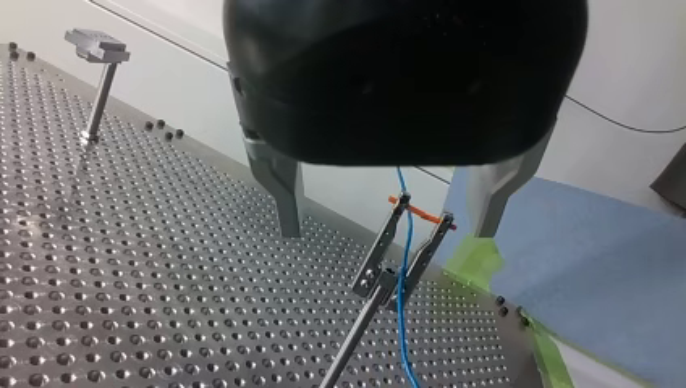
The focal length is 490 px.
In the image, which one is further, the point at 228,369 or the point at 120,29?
the point at 120,29

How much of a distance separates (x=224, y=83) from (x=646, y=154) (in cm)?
101.4

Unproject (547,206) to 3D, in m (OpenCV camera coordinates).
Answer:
(0.418, -0.007, 1.034)

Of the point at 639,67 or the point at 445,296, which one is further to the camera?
the point at 639,67

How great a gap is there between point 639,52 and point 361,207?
720mm

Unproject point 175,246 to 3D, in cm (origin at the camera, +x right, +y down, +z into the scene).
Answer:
(-15.3, 3.3, 43.5)

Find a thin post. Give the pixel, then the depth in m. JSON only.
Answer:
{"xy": [351, 340], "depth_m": 0.287}

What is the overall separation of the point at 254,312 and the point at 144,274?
0.091 meters

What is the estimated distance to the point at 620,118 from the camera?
3.832 feet

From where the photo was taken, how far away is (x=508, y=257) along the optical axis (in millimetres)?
918

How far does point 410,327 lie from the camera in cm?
49.3

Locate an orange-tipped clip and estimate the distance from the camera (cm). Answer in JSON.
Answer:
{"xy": [385, 243], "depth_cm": 26.3}

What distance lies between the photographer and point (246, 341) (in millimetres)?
363

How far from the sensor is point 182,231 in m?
0.464

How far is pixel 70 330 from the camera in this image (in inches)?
11.77

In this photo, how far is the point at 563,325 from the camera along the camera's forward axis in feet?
2.677

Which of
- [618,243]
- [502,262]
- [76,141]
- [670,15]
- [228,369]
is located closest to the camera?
[228,369]

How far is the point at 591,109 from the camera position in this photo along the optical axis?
1.172 metres

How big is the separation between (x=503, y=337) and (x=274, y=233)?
292 mm
